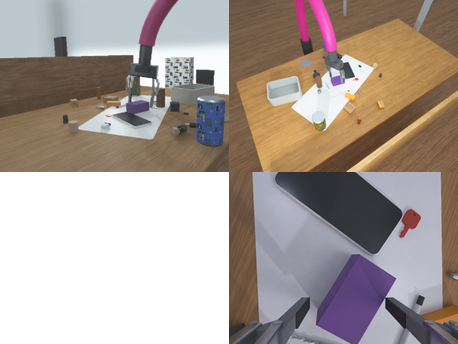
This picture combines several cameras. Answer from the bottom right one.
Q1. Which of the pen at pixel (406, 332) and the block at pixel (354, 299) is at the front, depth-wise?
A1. the block

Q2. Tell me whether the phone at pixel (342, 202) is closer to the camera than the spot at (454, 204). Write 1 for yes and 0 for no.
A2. 1

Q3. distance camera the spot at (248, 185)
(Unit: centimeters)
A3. ~15.2 centimeters

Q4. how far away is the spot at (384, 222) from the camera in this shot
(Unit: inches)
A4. ~6.7 inches

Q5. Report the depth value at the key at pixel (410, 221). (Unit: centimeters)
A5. ~18.2 centimeters

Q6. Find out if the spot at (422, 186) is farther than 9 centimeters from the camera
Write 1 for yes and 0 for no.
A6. 1

